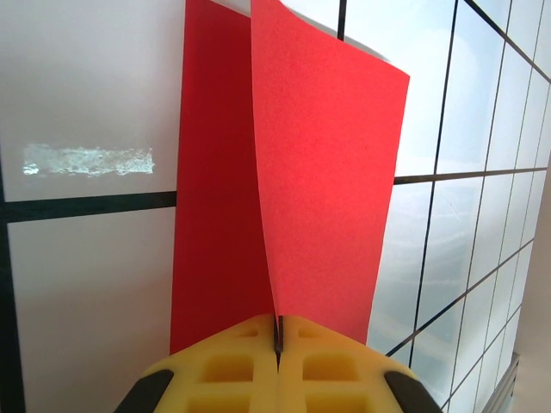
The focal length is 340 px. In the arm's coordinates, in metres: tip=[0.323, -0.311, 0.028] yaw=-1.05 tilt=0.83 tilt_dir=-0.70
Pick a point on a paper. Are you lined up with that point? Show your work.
Paper: at (325, 102)
Spot straight below the gripper: (244, 314)
Gap right in the image ≈ 0.037 m
Gap up in the image ≈ 0.064 m
Image right, in the arm's axes = (cos(yaw), sin(yaw)) = (cos(-1.05), sin(-1.05)) = (0.498, -0.867)
Image up, in the arm's axes = (-sin(yaw), cos(yaw)) = (0.867, 0.498)
Move = gap right * image right + gap up * image up = 0.037 * (0.498, -0.867) + 0.064 * (0.867, 0.498) = (0.074, 0.000) m
Target = tip + move = (0.323, -0.311) + (0.074, 0.000) = (0.397, -0.311) m
Length of the move = sqrt(0.074^2 + 0.000^2) = 0.074 m
Lined up (within 0.02 m)? 0.074 >= 0.02, so no
